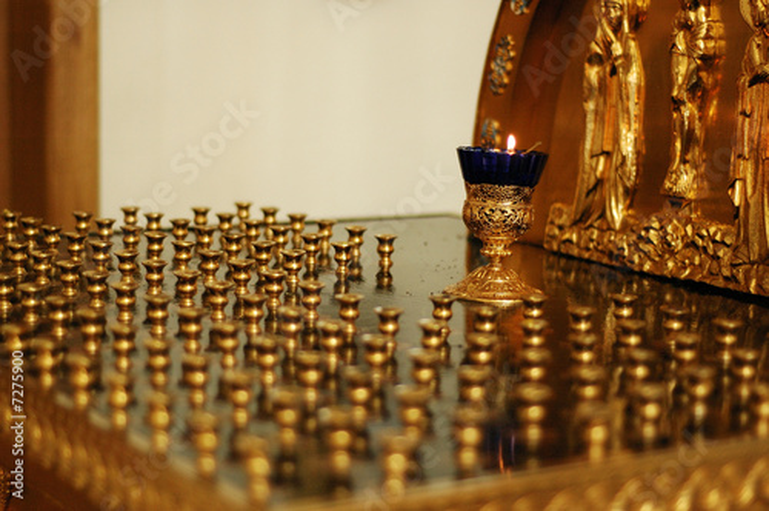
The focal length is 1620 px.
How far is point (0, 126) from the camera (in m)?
1.821
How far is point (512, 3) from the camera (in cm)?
160.4
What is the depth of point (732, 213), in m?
1.325
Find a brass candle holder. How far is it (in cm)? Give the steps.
Pixel: (497, 219)
Opposite edges: (491, 302), (503, 151)
Size in pixels = √((503 - 491)² + (302 - 151)²) = 151 px
Physical size ≈ 12.0 cm
Distance = focal length · physical size / size in pixels = 1620 · 12.0 / 151 = 128.7 cm
